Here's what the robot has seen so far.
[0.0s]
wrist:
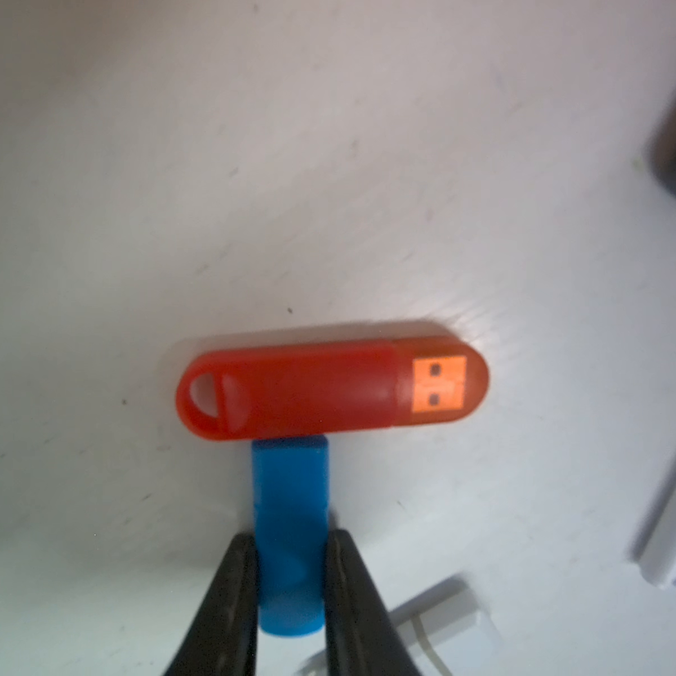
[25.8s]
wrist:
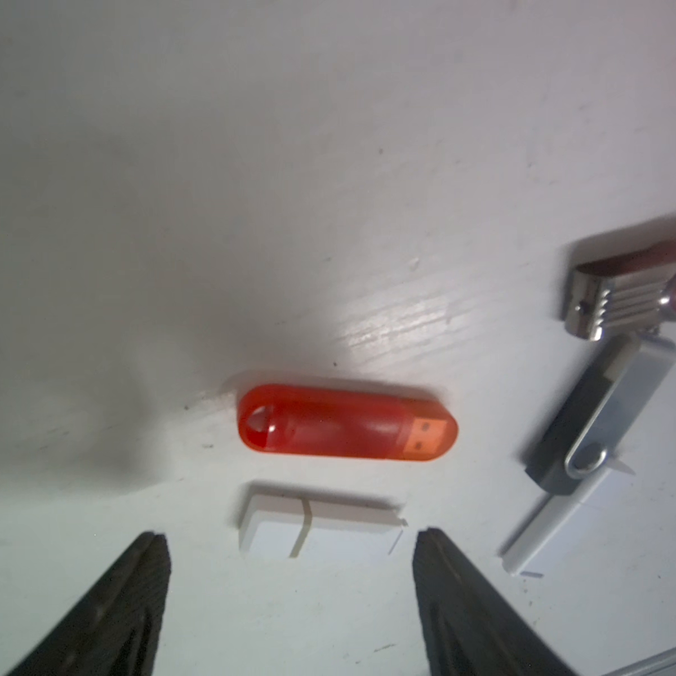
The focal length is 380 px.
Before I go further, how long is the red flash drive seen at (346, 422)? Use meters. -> 0.064 meters
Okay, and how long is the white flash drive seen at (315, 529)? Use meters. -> 0.055 meters
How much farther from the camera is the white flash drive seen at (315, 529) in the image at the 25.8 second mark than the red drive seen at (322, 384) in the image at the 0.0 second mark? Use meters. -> 0.046 meters
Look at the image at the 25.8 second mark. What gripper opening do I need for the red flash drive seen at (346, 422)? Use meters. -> 0.018 meters
